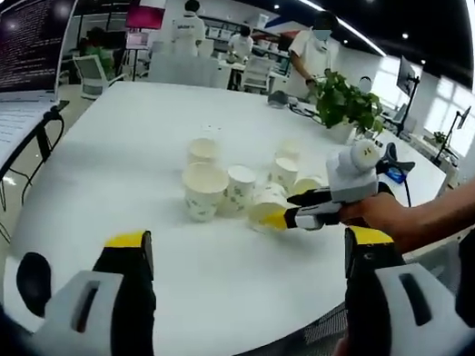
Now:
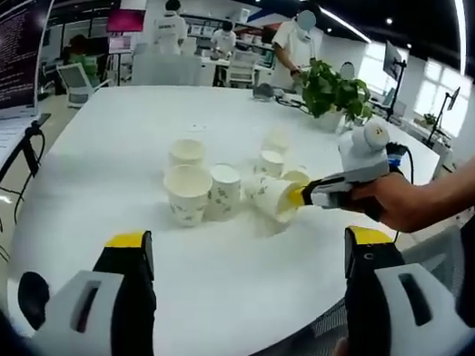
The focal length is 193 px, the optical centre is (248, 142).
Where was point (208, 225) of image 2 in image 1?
[221, 222]
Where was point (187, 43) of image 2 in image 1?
[204, 44]
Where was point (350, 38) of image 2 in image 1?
[365, 51]
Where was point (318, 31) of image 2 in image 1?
[334, 42]
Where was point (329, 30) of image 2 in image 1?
[345, 41]
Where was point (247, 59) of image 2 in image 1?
[263, 65]
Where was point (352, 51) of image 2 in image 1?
[367, 64]
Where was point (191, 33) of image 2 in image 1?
[209, 35]
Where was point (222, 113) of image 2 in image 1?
[237, 116]
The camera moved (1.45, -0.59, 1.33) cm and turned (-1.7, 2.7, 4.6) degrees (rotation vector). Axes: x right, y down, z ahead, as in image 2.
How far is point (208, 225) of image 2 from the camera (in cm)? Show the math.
Same point in image 1: (221, 222)
Lens distortion: too large to triangulate
Depth by eye ≈ 30.3 cm
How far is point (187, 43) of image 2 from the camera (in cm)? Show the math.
Same point in image 1: (204, 44)
Lens distortion: too large to triangulate
Depth by eye ≈ 253.7 cm
